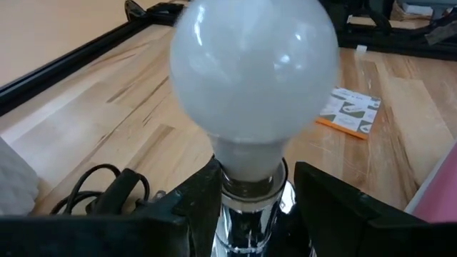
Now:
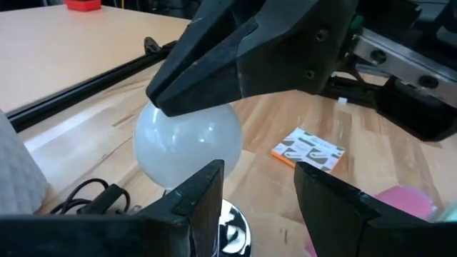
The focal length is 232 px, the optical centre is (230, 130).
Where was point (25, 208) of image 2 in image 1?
[13, 209]
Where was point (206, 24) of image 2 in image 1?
moved
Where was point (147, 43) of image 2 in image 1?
[128, 8]
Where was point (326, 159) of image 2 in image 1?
[363, 112]
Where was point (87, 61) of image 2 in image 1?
[61, 36]
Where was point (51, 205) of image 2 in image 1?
[50, 202]
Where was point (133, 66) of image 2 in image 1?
[117, 34]
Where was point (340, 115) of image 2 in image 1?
[362, 64]
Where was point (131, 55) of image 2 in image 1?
[111, 25]
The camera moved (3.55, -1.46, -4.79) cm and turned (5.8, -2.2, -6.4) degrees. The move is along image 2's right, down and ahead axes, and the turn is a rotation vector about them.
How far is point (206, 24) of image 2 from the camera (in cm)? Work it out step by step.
In image 1: it moved, so can't triangulate
Estimated depth ≈ 11.4 cm
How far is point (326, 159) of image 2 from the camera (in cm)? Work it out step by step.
In image 1: (363, 112)
Lens distortion: small
With the camera's turn undone = (363, 112) rotated by (-5.8, 2.2, 6.4) degrees = (375, 151)
Disparity in x = 375 − 326 = 49 px
Pixels from centre = 375 − 230 = 145 px
Depth = (focal length × move right − pixels from centre × move ahead) / disparity = (232 × 3.55 − 145 × (-4.79)) / 49 = (823.6 − (-694.55)) / 49 = 1518.15 / 49 = 31.0 cm
